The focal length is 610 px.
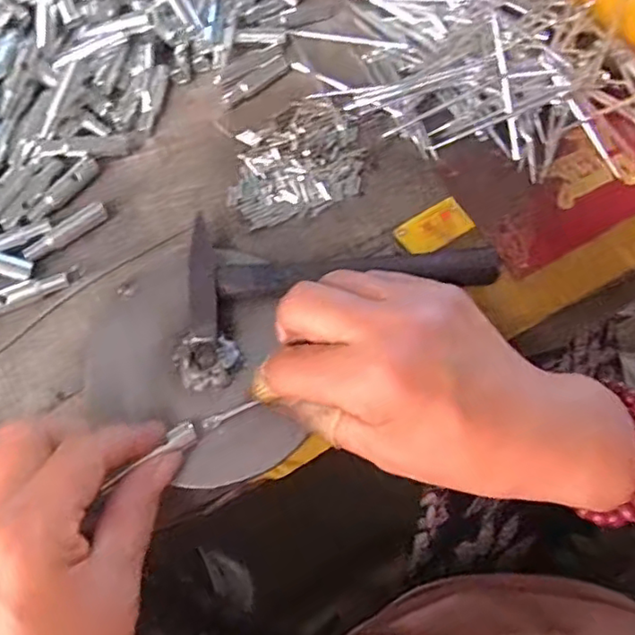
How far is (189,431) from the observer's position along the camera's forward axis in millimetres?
300

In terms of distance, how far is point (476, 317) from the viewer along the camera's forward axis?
283 millimetres

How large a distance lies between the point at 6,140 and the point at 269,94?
0.166 metres

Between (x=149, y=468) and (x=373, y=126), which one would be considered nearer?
(x=149, y=468)

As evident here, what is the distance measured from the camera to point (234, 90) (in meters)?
0.392

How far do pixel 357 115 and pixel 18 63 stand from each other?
21.4cm

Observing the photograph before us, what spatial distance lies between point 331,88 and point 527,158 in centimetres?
13.3

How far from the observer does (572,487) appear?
265 millimetres

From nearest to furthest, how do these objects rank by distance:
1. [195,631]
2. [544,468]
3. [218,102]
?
[544,468] < [218,102] < [195,631]

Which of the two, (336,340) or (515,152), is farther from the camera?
(515,152)

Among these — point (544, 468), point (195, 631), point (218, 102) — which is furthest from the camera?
point (195, 631)

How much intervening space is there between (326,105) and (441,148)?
0.080m

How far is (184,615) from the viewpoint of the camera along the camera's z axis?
445mm

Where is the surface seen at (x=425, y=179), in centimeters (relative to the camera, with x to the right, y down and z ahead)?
(6.7, -8.8, 38.8)

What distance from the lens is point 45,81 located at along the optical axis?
36.7cm

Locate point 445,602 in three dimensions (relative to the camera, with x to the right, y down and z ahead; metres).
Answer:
(0.084, 0.190, 0.428)

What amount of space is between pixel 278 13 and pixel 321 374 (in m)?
0.283

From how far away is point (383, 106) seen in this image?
15.67 inches

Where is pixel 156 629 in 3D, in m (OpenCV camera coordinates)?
(-0.112, 0.212, 0.424)

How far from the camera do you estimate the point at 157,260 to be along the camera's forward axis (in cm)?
34.5

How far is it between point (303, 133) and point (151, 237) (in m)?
0.117

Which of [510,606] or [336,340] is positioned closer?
[336,340]

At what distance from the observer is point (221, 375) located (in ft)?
1.049
